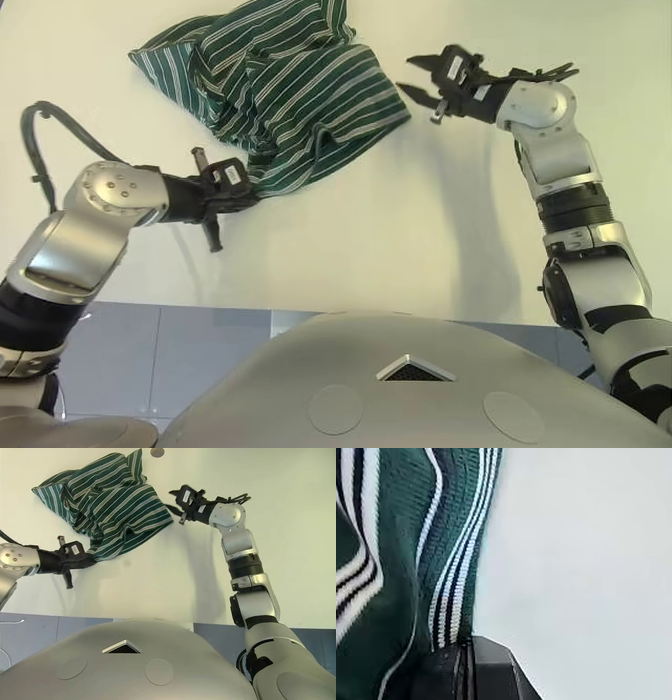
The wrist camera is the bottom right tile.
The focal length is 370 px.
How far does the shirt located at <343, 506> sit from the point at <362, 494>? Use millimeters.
5mm

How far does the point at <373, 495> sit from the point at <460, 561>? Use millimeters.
28mm

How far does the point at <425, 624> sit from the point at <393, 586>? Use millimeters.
13mm

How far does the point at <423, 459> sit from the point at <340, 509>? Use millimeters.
22mm

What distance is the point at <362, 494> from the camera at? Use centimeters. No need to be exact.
8cm

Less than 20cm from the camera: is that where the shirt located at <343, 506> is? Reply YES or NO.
YES

